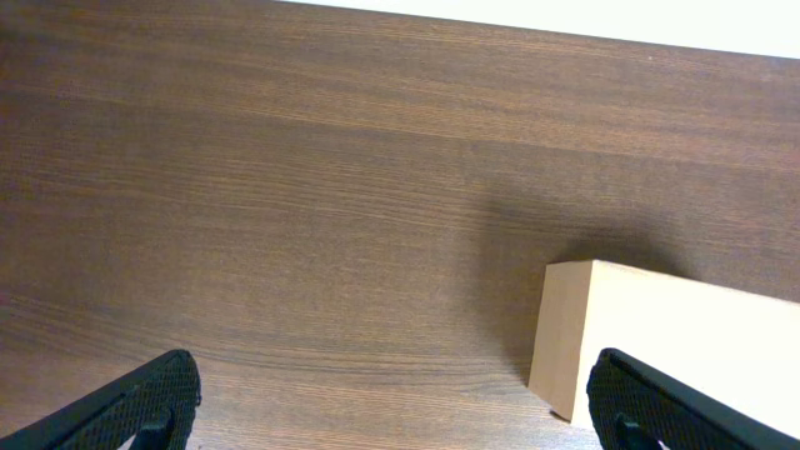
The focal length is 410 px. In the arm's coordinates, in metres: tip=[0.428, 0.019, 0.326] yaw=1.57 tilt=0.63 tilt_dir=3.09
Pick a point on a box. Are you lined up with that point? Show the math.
Box: pixel (676, 344)
Where the gripper would land if lowered straight down: (386, 314)
Gap right in the image: about 0.244 m
Gap up in the image: about -0.019 m
Image right, in the arm's axes = (cos(yaw), sin(yaw)) = (cos(1.57), sin(1.57)) = (0.001, 1.000)
Image up, in the arm's axes = (-sin(yaw), cos(yaw)) = (-1.000, 0.001)
Move = gap right * image right + gap up * image up = 0.244 * (0.001, 1.000) + (-0.019) * (-1.000, 0.001) = (0.019, 0.244) m
Goal = tip + move = (0.428, 0.019) + (0.019, 0.244) = (0.447, 0.263) m
Distance to move = sqrt(0.019^2 + 0.244^2) = 0.245 m
Lined up (within 0.02 m)? 0.245 >= 0.02, so no
